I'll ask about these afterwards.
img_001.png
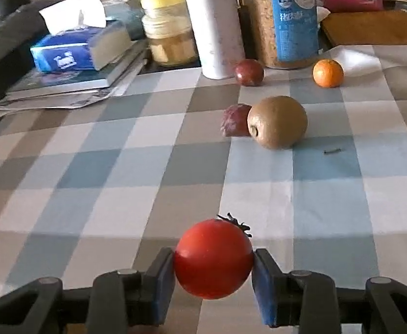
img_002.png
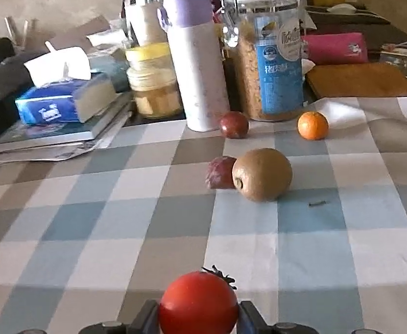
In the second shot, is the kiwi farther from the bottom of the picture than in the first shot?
no

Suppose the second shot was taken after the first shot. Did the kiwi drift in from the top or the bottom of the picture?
the top

